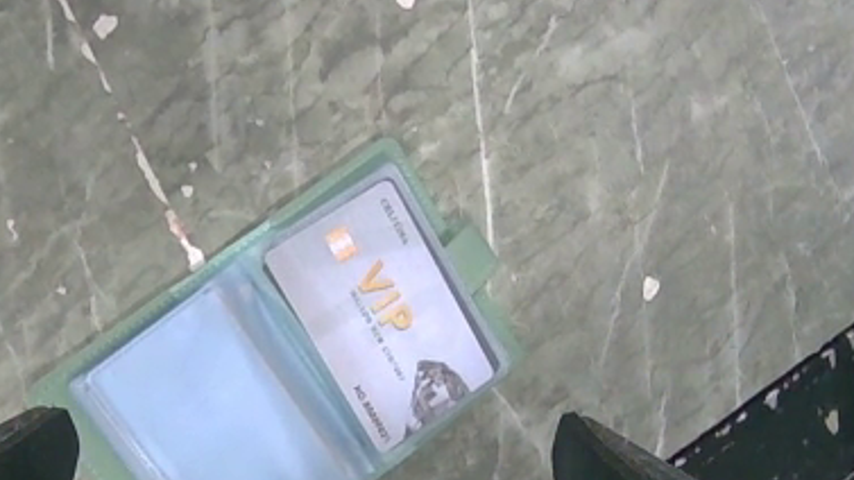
Along the tool's pointing axis, how far past the tip is the pale VIP card at (361, 279)?
(A) 8.2 inches (B) 12.7 inches (C) 5.3 inches (D) 3.5 inches
(C) 5.3 inches
Does the extended centerline of the gripper come within 1.9 inches of the pale VIP card at (361, 279)?
(A) No (B) Yes
(A) No
